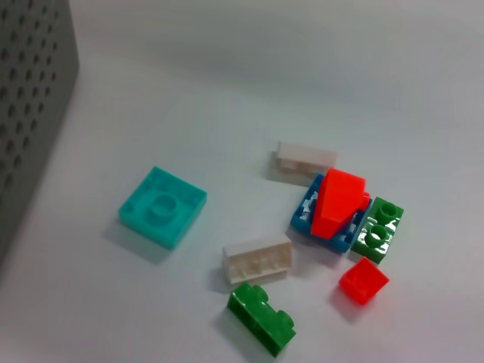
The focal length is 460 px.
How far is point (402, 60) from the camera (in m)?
0.317
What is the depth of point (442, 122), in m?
0.289
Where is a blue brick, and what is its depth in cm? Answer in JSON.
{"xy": [338, 241], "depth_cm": 22.5}
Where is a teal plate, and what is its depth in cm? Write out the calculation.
Pixel: (162, 206)
Edges: (134, 191), (192, 224)
Apparent span = √((192 − 134)² + (224 − 191)²) = 67 px
Actual span ≈ 3.3 cm
Depth = focal length × actual span ÷ apparent span = 460 × 3.3 ÷ 67 = 22.7 cm
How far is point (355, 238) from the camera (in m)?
0.228
